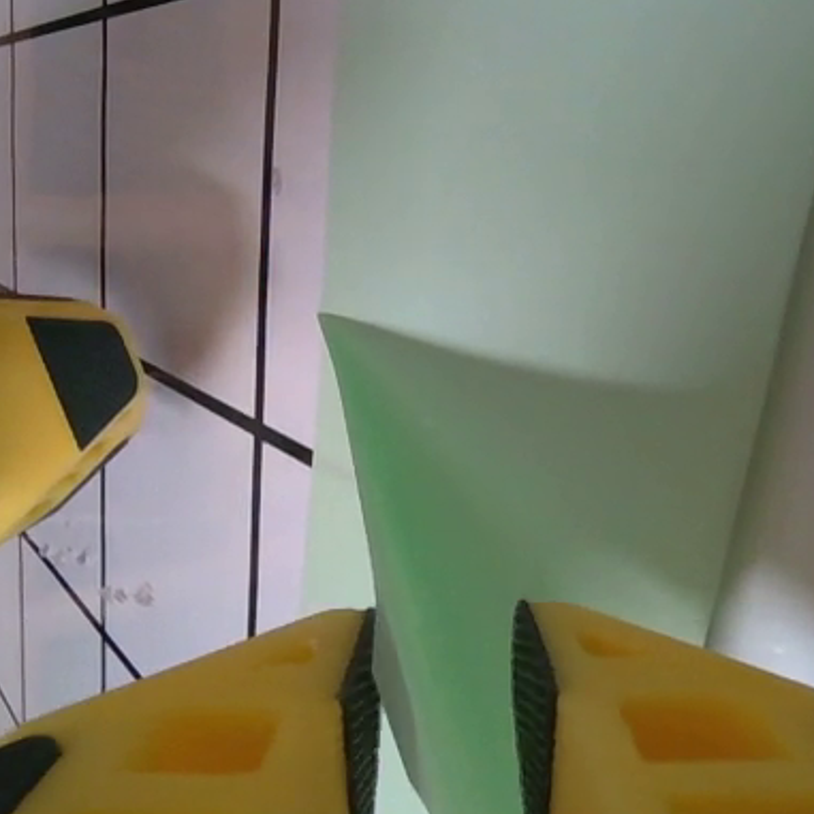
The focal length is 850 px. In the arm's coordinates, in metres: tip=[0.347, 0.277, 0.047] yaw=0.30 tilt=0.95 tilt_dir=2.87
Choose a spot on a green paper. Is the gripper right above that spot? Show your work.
Green paper: pixel (599, 9)
Going straight down, the gripper lands at: (619, 592)
Error right in the picture ≈ -0.002 m
Error up in the picture ≈ 0.078 m
Picture right, in the arm's axes = (cos(yaw), sin(yaw)) = (cos(0.30), sin(0.30)) = (0.955, 0.296)
Picture up, in the arm's axes = (-sin(yaw), cos(yaw)) = (-0.296, 0.955)
Move = error right × picture right + error up × picture up = -0.002 × (0.955, 0.296) + 0.078 × (-0.296, 0.955) = (-0.025, 0.074) m
New position = tip + move = (0.347, 0.277) + (-0.025, 0.074) = (0.322, 0.351) m
Length of the move = √((-0.025)² + 0.074²) = 0.078 m
Lined up (within 0.02 m)? 0.078 ≥ 0.02, so no
